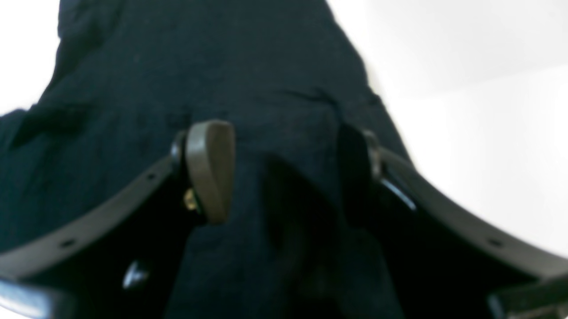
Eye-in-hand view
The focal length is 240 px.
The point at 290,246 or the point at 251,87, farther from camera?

the point at 251,87

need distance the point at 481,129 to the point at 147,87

7.4 inches

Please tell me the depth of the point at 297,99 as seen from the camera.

5.0 inches

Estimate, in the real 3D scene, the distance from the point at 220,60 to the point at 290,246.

4.2 inches

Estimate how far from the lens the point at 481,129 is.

5.1 inches

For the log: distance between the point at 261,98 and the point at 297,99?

0.8 inches

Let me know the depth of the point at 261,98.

5.1 inches

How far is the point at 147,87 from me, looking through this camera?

5.5 inches

